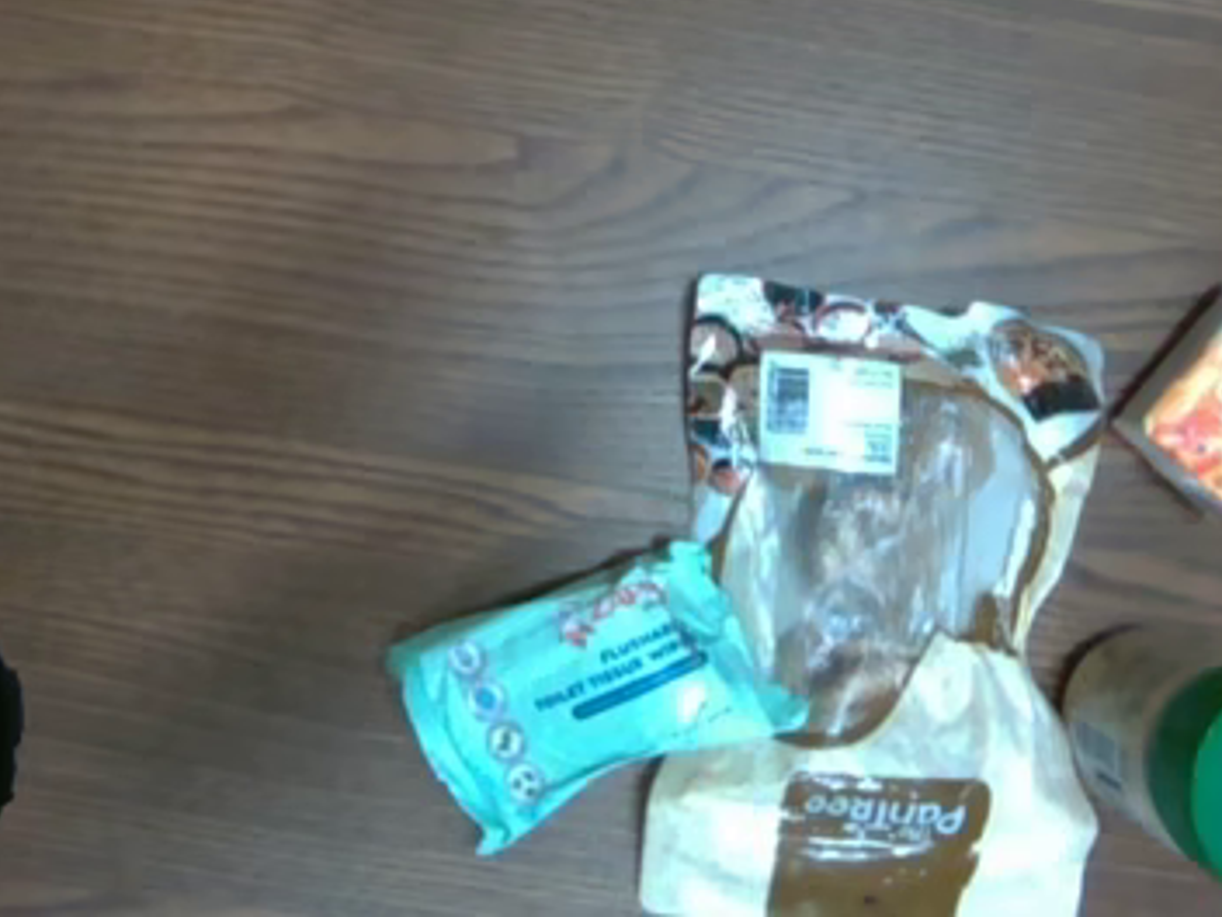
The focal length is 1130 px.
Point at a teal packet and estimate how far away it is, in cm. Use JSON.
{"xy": [591, 679], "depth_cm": 37.3}
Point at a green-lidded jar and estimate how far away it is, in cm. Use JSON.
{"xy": [1185, 713], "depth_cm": 34.6}
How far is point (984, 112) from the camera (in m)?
0.438
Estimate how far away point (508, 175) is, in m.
0.423
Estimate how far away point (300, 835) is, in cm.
39.4
